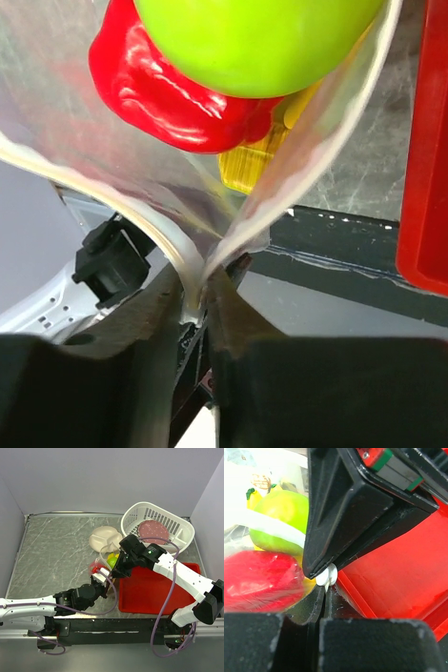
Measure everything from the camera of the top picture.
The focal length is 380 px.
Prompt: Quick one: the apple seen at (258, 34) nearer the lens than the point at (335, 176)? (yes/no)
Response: yes

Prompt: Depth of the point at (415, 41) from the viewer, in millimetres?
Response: about 235 mm

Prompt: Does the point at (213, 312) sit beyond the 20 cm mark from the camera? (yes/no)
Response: no

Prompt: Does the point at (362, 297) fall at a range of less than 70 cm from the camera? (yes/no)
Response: yes

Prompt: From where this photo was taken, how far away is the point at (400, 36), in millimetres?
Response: about 238 mm

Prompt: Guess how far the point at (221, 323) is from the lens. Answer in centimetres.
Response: about 8.4 cm

